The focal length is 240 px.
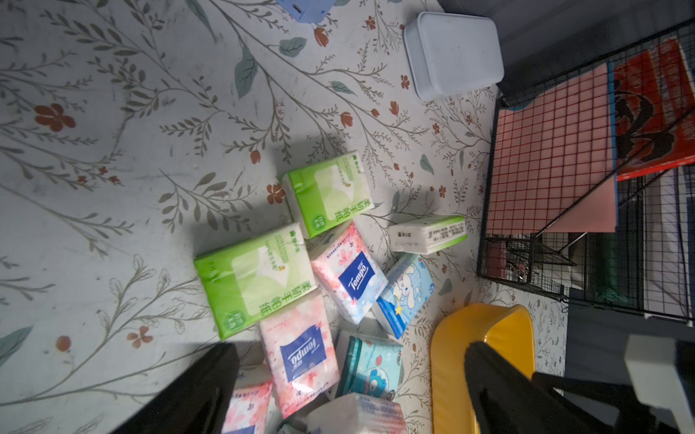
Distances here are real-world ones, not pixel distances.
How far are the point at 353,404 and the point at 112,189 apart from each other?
0.21 meters

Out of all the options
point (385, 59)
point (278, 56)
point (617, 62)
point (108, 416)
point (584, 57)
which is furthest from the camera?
point (584, 57)

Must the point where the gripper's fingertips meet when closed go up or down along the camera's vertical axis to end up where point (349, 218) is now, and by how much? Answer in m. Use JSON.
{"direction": "up", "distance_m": 0.049}

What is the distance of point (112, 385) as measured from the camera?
14.6 cm

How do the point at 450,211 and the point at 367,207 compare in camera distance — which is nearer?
the point at 367,207

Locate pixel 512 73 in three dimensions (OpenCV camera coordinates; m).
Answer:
(0.308, -0.250, 0.451)

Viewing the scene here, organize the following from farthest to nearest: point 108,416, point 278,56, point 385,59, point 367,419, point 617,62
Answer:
point 617,62
point 385,59
point 278,56
point 367,419
point 108,416

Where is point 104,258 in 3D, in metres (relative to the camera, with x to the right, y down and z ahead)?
(-0.145, 0.023, 0.145)

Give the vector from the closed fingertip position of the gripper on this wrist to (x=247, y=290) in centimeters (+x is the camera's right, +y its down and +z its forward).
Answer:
(-6.7, -0.5, 6.7)

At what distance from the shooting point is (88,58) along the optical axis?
14.3 centimetres

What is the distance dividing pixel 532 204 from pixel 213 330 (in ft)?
1.35

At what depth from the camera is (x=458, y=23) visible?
0.32m

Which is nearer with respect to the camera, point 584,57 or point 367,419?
point 367,419

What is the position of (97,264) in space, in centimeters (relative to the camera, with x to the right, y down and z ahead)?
(-14.7, 2.6, 14.3)

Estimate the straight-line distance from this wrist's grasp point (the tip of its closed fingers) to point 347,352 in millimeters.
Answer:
134

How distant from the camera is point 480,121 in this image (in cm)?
40.4

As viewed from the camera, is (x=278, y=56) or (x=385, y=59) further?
(x=385, y=59)

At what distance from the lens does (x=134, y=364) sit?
0.15m

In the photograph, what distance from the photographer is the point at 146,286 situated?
15.6cm

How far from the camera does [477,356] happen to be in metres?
0.09

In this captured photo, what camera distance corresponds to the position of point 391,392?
237 mm

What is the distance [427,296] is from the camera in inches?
10.62

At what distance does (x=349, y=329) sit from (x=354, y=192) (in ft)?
0.43

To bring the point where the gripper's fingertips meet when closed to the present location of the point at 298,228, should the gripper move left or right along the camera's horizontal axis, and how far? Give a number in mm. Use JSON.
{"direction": "left", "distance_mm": 37}

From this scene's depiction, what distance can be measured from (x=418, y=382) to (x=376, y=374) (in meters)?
0.11

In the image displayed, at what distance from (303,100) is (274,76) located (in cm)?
2.9

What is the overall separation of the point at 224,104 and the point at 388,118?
0.17 meters
